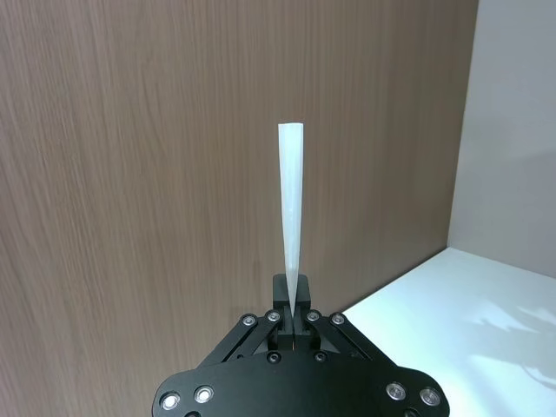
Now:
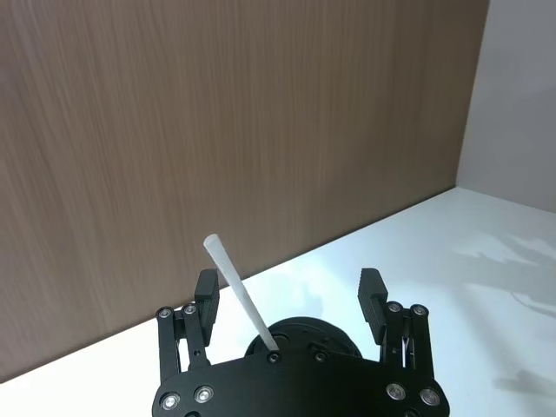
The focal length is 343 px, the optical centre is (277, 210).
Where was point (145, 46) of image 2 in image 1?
[141, 134]
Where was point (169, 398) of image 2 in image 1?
on the gripper
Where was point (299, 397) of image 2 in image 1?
on the gripper
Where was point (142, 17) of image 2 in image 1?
[140, 105]
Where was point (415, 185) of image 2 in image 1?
[411, 248]
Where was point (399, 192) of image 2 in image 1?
[396, 257]
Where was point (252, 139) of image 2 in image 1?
[252, 220]
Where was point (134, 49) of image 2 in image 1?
[129, 138]
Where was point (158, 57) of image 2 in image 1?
[155, 145]
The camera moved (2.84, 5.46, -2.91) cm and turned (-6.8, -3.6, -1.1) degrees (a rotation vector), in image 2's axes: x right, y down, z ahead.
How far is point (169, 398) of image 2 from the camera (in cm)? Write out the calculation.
Match in image 1: it moves with the camera, so can't triangulate
Depth ≈ 12.5 cm
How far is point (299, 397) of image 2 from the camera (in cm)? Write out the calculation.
Match in image 1: it moves with the camera, so can't triangulate
Depth ≈ 12.2 cm
